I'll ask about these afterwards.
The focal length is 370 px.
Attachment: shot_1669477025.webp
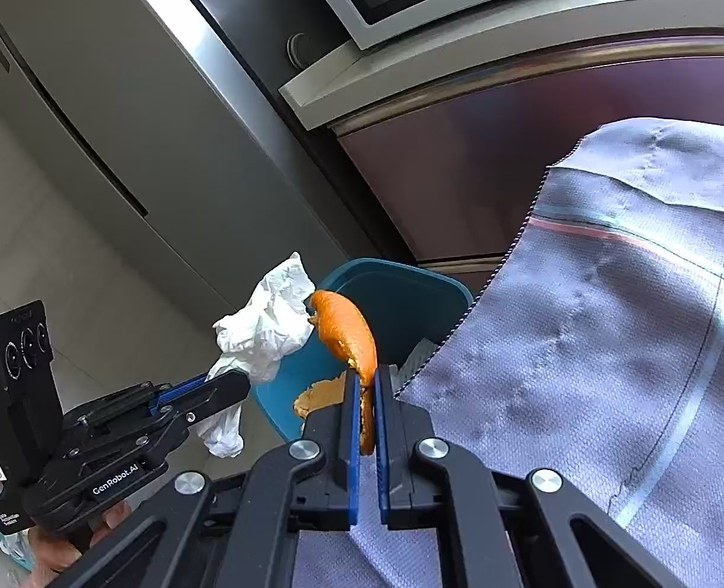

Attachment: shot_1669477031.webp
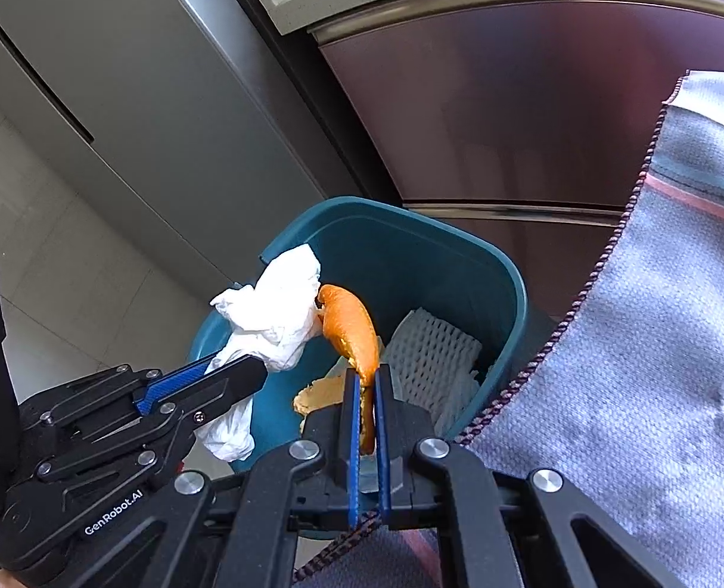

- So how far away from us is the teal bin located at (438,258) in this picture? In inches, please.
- Around 9.7 in
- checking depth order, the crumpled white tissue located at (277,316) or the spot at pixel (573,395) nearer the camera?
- The spot at pixel (573,395)
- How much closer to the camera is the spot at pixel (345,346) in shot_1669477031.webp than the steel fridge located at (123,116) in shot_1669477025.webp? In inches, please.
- 15.3 in
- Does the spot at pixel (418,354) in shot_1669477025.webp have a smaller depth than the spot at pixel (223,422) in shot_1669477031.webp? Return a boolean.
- False
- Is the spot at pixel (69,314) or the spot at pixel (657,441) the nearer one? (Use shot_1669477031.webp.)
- The spot at pixel (657,441)
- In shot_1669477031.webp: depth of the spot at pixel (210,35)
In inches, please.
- Around 12.2 in
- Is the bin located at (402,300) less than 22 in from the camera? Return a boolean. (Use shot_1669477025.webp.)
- True
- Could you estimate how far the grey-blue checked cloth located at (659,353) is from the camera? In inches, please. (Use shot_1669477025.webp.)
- Around 4.7 in
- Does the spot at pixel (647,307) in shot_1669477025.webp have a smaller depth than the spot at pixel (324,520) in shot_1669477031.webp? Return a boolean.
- False
